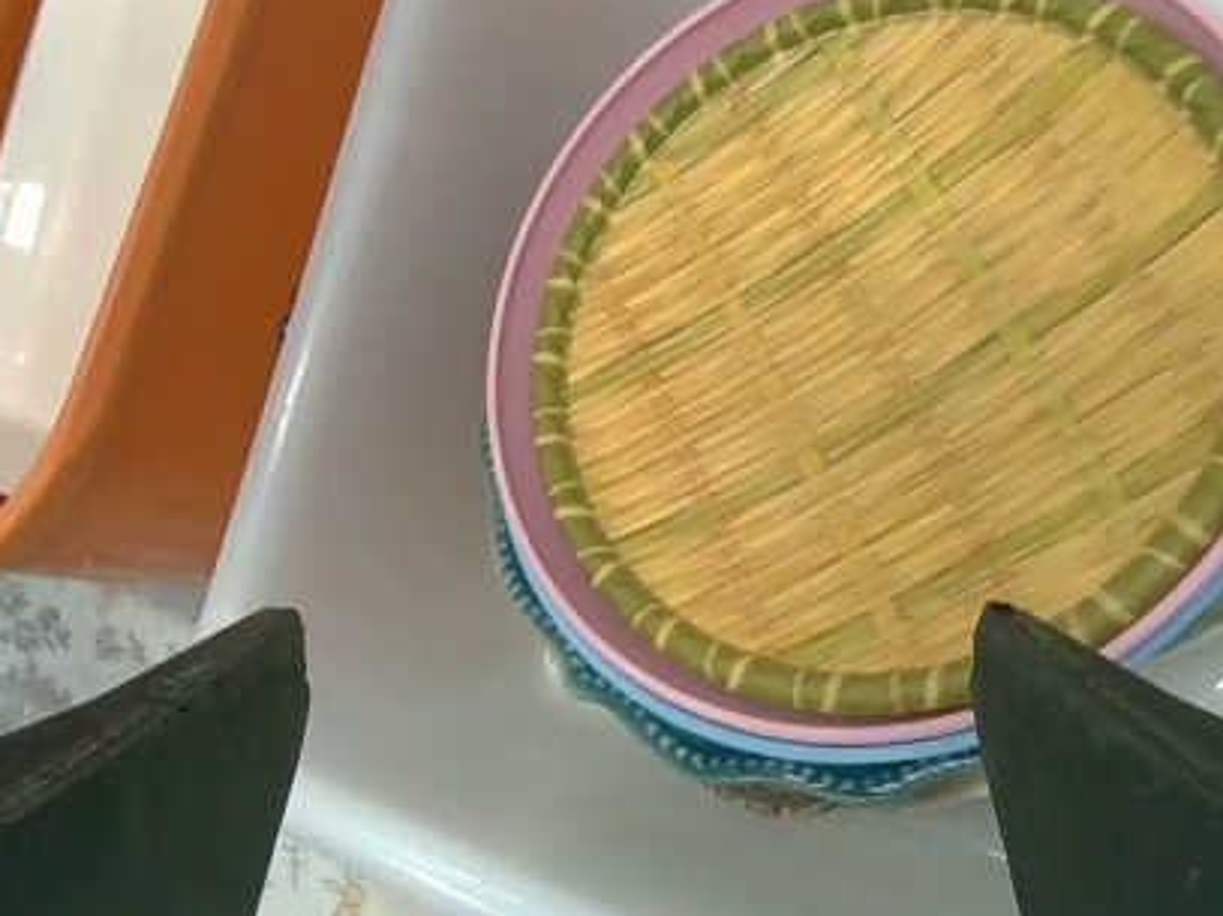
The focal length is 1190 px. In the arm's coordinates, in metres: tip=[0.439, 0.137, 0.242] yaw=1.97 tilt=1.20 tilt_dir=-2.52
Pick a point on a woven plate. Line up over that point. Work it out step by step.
Woven plate: at (921, 328)
Spot straight below the gripper: (900, 701)
Offset right in the picture ≈ 0.005 m
Offset up in the picture ≈ 0.084 m
Picture right, in the arm's axes = (cos(yaw), sin(yaw)) = (cos(1.97), sin(1.97)) = (-0.389, 0.921)
Picture up, in the arm's axes = (-sin(yaw), cos(yaw)) = (-0.921, -0.389)
Move = offset right · picture right + offset up · picture up = 0.005 · (-0.389, 0.921) + 0.084 · (-0.921, -0.389) = (-0.079, -0.028) m
Target = tip + move = (0.439, 0.137) + (-0.079, -0.028) = (0.360, 0.109) m
Length of the move = √((-0.079)² + (-0.028)²) = 0.084 m
Lined up before moving (within 0.02 m)? 0.084 ≥ 0.02, so no
